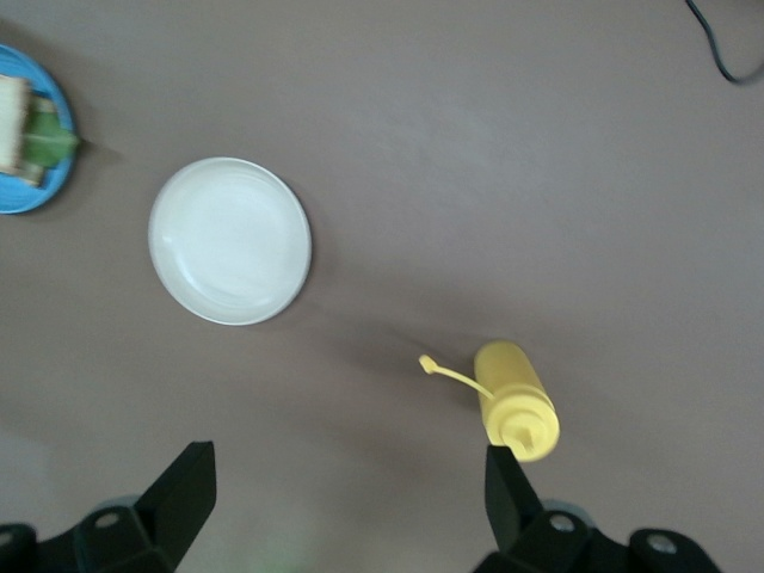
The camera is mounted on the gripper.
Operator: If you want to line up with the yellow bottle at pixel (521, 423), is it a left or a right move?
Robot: right
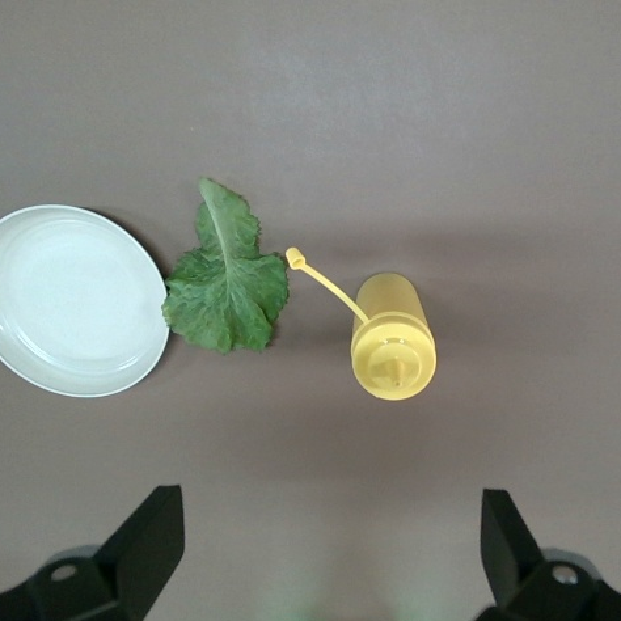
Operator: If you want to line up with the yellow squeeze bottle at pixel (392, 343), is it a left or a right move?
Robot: right
